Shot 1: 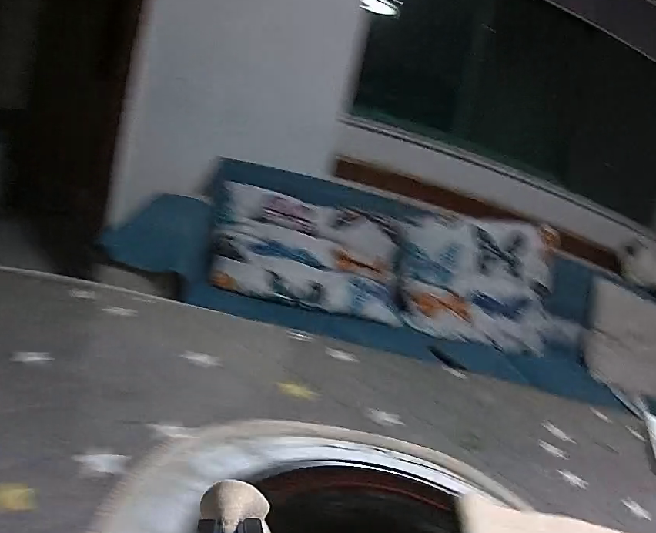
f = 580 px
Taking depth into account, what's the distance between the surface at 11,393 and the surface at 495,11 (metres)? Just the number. 3.02
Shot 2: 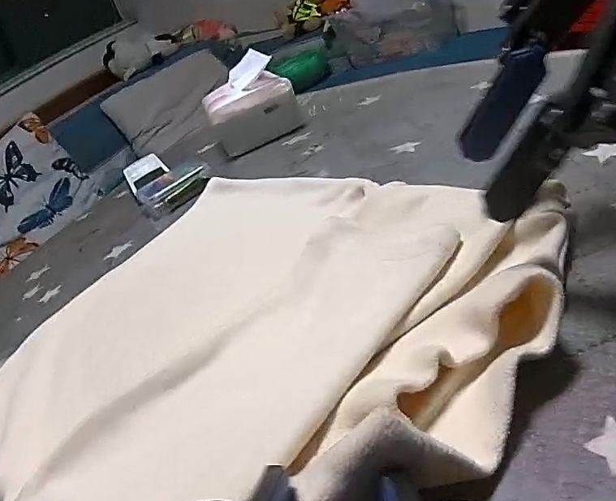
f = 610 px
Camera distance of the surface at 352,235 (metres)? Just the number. 0.31
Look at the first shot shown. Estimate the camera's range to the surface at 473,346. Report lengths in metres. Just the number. 1.89
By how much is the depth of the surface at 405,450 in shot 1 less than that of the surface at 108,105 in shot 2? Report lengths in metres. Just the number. 1.88
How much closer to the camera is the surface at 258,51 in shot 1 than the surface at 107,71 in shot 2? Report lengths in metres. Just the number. 0.59
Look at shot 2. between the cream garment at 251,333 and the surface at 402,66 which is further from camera surface at 402,66
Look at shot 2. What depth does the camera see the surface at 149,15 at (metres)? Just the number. 3.13
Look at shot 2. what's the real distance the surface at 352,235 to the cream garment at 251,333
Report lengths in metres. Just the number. 0.08
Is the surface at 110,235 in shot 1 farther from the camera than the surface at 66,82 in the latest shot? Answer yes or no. no
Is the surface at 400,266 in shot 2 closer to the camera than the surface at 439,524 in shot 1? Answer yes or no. yes
